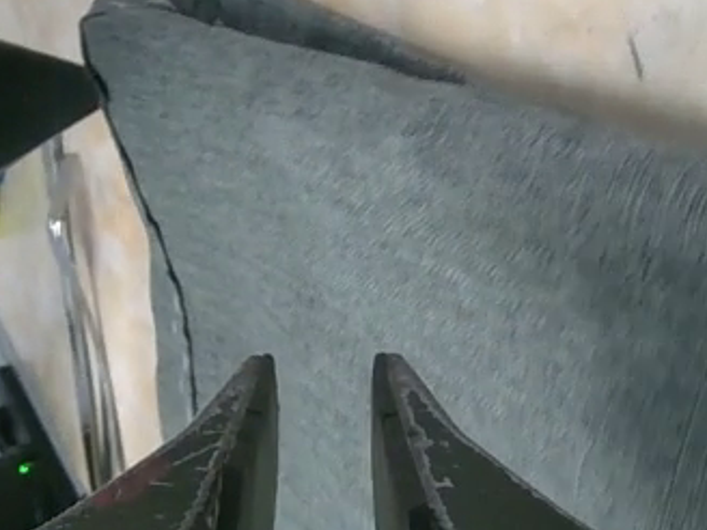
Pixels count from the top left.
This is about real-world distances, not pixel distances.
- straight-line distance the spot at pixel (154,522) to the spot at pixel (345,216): 13.1 cm
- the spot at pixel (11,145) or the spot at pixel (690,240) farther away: the spot at pixel (11,145)
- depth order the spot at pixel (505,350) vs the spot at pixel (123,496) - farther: the spot at pixel (505,350)
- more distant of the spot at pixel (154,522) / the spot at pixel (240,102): the spot at pixel (240,102)
